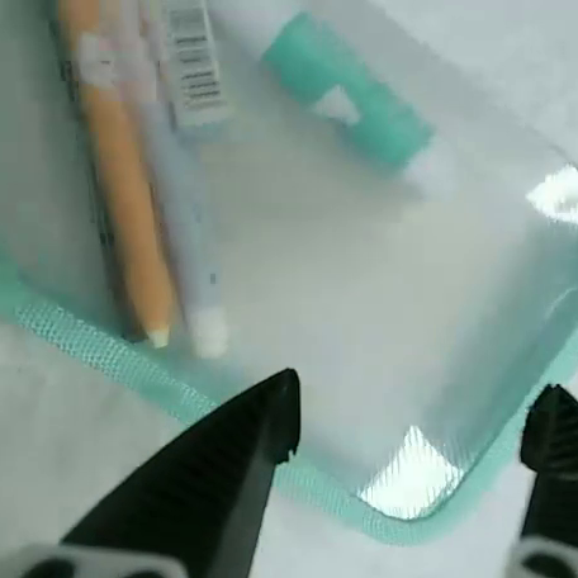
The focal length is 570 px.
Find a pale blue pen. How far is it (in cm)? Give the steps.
Location: (179, 189)
Endpoints: (154, 182), (200, 169)
Size in the image = √((200 - 154)² + (182 - 169)²) = 48 px
Real size ≈ 1.4 cm
Depth = focal length × real size / size in the image = 570 × 1.4 / 48 = 16.6 cm
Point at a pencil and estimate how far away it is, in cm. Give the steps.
Location: (117, 151)
Endpoints: (100, 176), (144, 165)
Size in the image = √((144 - 100)² + (176 - 165)²) = 45 px
Real size ≈ 1.3 cm
Depth = focal length × real size / size in the image = 570 × 1.3 / 45 = 16.5 cm
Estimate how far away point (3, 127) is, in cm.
16.3
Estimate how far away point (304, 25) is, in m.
0.175
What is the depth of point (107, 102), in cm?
16.5
